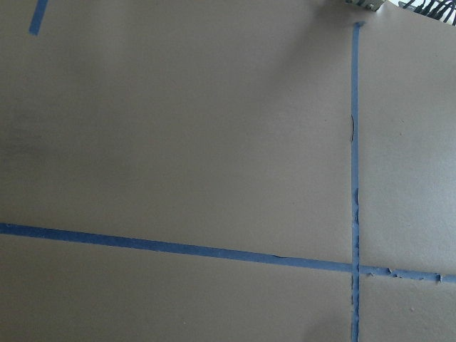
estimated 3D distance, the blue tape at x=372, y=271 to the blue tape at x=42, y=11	48.6cm
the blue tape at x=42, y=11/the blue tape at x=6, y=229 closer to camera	The blue tape at x=6, y=229
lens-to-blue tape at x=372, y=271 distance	40.2cm
